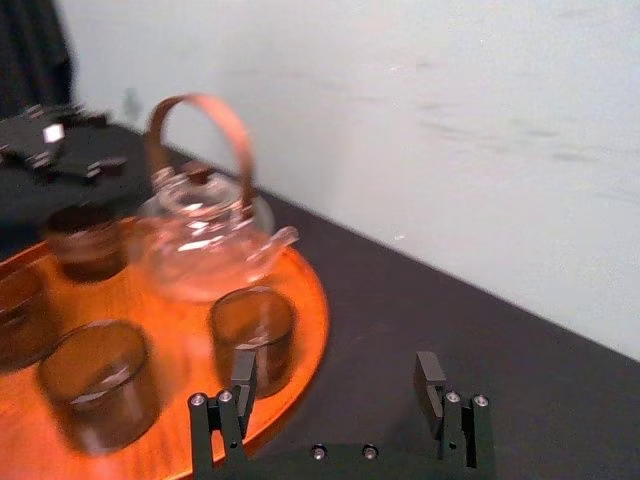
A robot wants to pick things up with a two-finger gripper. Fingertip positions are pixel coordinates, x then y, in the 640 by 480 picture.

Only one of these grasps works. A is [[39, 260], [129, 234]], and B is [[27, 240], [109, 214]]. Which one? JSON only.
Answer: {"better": "A", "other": "slips"}

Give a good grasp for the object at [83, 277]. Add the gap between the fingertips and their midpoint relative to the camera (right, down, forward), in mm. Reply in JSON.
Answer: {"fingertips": [[35, 254], [133, 235]], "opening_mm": 90, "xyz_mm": [-244, -2, 406]}

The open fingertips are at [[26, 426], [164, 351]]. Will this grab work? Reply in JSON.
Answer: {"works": true}

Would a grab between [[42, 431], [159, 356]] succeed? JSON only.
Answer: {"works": true}

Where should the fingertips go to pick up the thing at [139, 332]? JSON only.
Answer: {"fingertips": [[25, 417], [169, 361]]}

